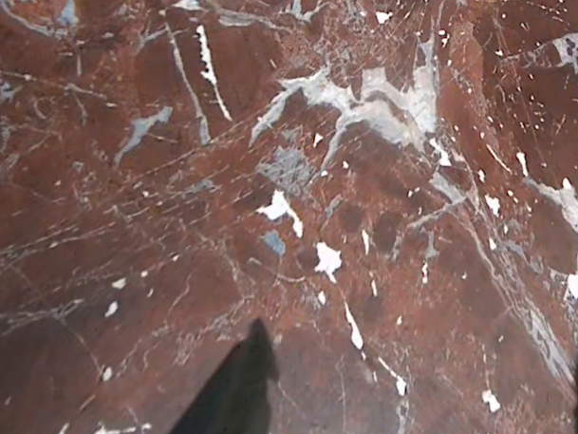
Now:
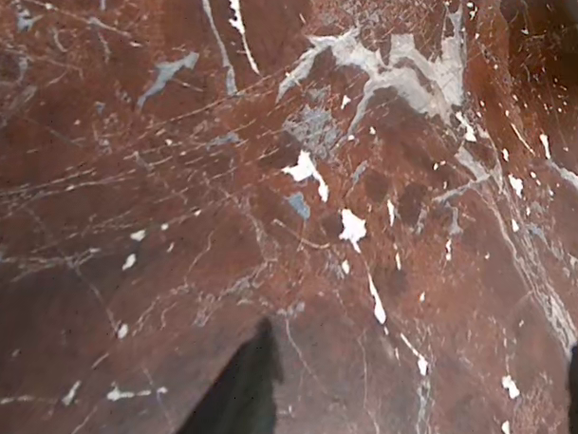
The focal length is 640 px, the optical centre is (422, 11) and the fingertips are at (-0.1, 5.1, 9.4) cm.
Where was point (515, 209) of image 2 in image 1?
[492, 228]
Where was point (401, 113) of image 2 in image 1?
[374, 145]
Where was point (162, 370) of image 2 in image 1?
[146, 408]
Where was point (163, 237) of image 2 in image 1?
[143, 284]
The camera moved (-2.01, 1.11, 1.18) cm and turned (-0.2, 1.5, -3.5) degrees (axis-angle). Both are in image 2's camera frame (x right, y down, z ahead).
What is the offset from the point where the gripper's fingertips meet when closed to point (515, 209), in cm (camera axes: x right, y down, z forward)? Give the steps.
Match in image 1: (492, 228)
Lens distortion: small
Without the rotation = (492, 228) rotated by (0.2, -1.5, 3.5) degrees = (462, 228)
Shift in x = 462 - 515 = -53 px
Pixels from centre = 462 - 422 = 40 px
Depth = (focal length · move right - pixels from centre · move ahead) / shift = (640 · (-2.01) - 40 · 1.18) / (-53) = (-1286.4 - 47.2) / (-53) = -1333.6 / (-53) = 25.2 cm
Right of the camera ≈ 3.7 cm
Down from the camera ≈ 7.3 cm
From the fingertips = (right, down, depth) - fingertips = (3.7, 7.3, 25.2) - (-0.1, 5.1, 9.4) = (3.8, 2.2, 15.8) cm
Between the fingers? no
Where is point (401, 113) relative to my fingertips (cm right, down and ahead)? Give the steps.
Match in image 1: (374, 145)
Lens distortion: small
Without the rotation = (374, 145) rotated by (0.2, -1.5, 3.5) degrees = (349, 139)
Shift in x = 349 - 401 = -52 px
Pixels from centre = 349 - 422 = -73 px
Depth = (focal length · move right - pixels from centre · move ahead) / shift = (640 · (-2.01) - (-73) · 1.18) / (-52) = (-1286.4 - (-86.14)) / (-52) = -1200.26 / (-52) = 23.1 cm
Right of the camera ≈ -0.7 cm
Down from the camera ≈ 3.4 cm
From the fingertips = (right, down, depth) - fingertips = (-0.7, 3.4, 23.1) - (-0.1, 5.1, 9.4) = (-0.6, -1.7, 13.7) cm
Between the fingers? no
